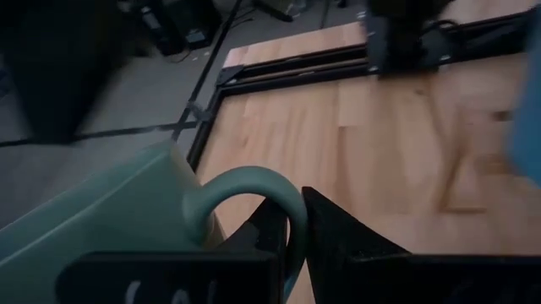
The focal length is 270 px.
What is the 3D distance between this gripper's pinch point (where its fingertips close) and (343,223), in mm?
37

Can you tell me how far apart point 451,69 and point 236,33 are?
8.215 ft

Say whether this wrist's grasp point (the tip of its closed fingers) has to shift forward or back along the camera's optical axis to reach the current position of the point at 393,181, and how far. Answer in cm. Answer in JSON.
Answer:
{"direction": "forward", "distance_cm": 25.3}

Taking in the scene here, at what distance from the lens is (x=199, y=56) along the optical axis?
2703 millimetres

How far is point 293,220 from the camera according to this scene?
0.283ft

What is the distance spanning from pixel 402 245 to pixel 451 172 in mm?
116

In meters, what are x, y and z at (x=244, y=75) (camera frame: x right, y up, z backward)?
(-0.062, 0.177, -0.606)

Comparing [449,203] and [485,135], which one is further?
[485,135]

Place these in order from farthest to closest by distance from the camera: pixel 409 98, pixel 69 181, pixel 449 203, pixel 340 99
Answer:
1. pixel 69 181
2. pixel 340 99
3. pixel 409 98
4. pixel 449 203

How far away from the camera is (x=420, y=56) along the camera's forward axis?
439mm

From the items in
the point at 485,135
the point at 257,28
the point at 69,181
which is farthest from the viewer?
the point at 257,28

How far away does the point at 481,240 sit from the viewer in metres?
0.290

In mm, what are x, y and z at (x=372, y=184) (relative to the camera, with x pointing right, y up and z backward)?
(135, -40, -370)

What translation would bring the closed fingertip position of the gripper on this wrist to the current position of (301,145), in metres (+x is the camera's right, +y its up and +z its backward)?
(0.037, 0.035, -0.340)

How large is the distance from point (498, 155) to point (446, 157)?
0.183ft

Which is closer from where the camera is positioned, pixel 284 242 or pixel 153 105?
pixel 284 242

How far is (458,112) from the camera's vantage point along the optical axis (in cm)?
39.0

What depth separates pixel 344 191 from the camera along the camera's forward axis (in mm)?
377

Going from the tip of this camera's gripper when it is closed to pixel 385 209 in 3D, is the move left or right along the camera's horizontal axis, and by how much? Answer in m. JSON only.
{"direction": "right", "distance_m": 0.131}

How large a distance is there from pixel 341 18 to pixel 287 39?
1.757m

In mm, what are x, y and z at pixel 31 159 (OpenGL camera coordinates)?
(-2371, -39, -2662)

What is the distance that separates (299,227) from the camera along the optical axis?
8.7 centimetres

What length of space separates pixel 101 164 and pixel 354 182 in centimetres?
236.9

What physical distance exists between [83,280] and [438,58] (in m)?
0.510

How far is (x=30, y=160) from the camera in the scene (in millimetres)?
2669

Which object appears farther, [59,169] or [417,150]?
[59,169]

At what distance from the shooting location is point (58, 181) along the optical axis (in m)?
2.270
